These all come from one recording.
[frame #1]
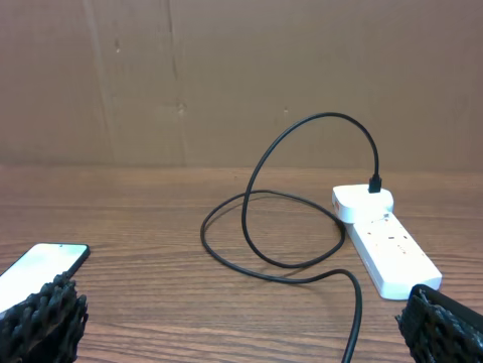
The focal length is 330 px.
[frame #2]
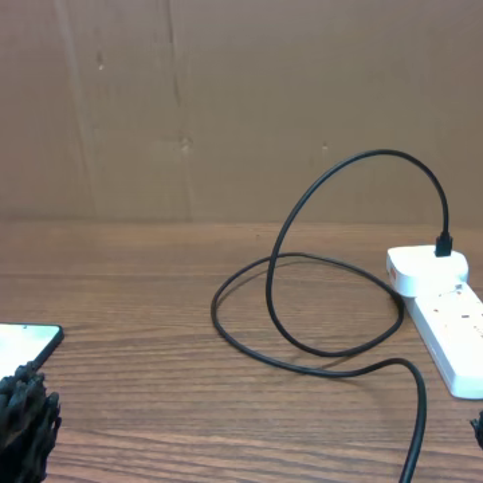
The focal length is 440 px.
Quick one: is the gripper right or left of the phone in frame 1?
right
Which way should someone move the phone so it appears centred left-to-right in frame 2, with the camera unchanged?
right
